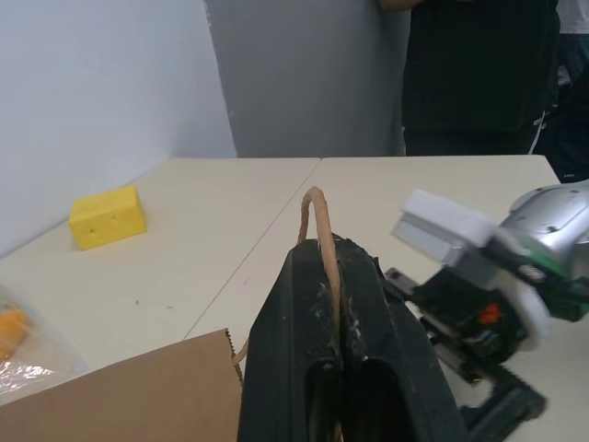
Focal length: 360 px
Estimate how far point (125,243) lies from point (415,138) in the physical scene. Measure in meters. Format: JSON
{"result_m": 0.755}

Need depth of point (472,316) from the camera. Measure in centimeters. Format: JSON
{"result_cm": 17.4}

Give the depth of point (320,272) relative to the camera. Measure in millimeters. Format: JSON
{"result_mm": 72}

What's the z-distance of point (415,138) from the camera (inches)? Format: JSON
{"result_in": 37.7}

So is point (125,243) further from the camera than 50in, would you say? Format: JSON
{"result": false}

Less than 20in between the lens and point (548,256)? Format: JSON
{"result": true}

